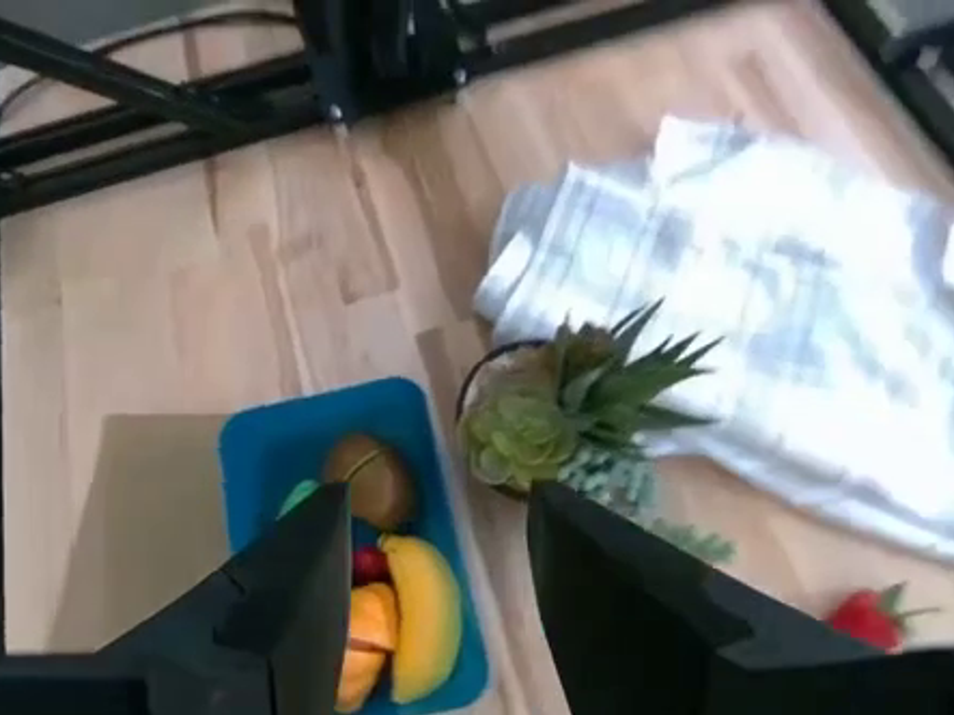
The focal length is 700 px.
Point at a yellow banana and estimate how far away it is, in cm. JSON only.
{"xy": [423, 578], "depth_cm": 40.5}
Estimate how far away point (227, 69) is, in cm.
64.6
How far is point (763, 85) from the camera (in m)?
0.562
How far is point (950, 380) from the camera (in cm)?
42.0
